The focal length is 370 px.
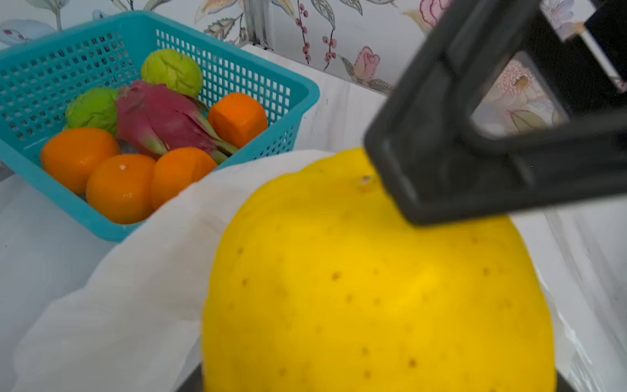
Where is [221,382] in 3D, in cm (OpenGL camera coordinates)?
(-1.4, -2.8, -6.9)

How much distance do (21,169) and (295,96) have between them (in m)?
0.263

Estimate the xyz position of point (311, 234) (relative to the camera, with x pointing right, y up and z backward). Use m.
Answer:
(0.000, -0.006, -0.063)

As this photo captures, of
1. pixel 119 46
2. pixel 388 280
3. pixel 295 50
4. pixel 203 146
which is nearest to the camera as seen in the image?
pixel 388 280

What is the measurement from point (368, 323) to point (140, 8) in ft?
2.222

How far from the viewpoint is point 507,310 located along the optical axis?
59 millimetres

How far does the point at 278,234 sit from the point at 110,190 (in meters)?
0.401

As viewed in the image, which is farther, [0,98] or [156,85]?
[0,98]

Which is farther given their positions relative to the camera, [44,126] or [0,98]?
[44,126]

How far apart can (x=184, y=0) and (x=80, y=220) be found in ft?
1.522

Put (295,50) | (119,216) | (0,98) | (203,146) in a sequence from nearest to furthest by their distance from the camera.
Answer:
(119,216) < (203,146) < (0,98) < (295,50)

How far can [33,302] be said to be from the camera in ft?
1.321

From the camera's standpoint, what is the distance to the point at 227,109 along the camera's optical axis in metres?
0.472

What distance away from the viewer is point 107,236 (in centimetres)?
31.5

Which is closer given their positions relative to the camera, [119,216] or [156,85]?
[119,216]

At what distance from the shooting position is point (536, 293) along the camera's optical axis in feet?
0.209

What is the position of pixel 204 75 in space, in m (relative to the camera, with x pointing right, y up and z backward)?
(-0.151, 0.163, -0.549)

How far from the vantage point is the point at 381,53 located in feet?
2.142

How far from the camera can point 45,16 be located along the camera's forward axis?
51.6 centimetres

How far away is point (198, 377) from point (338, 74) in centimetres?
71.3

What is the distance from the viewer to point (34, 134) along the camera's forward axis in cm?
53.6

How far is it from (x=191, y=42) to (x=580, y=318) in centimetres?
57.6

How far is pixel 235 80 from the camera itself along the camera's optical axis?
0.518 m
